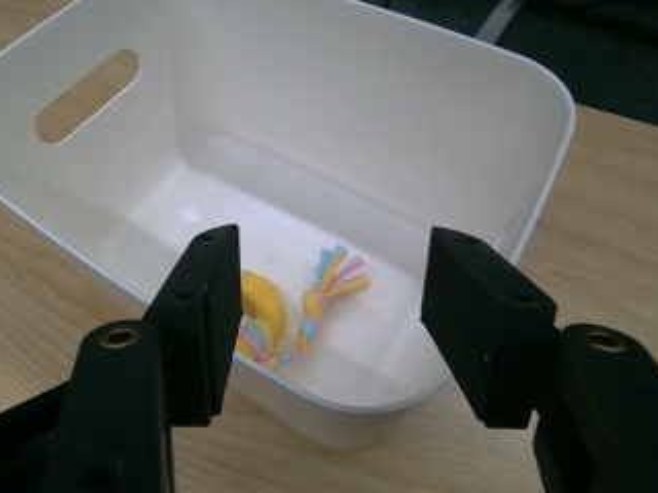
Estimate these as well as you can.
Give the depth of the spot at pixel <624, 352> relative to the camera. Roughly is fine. roughly 7cm
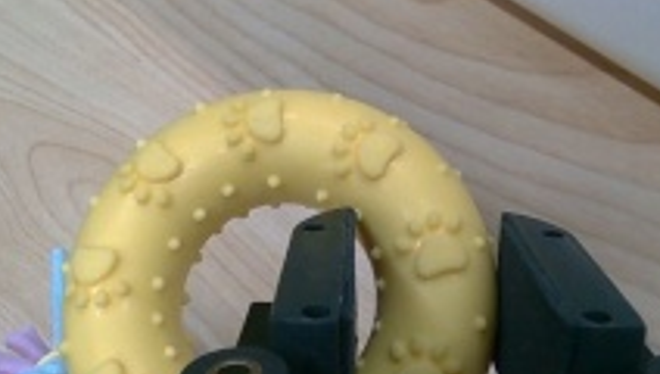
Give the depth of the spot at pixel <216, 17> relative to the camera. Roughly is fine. roughly 24cm
